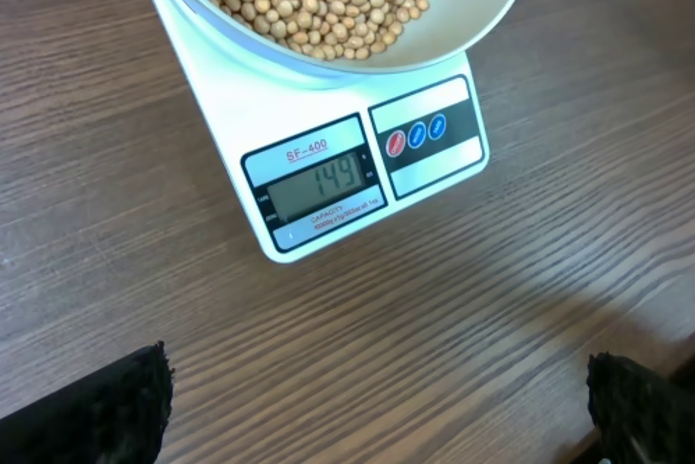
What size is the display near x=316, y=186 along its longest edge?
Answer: 49 mm
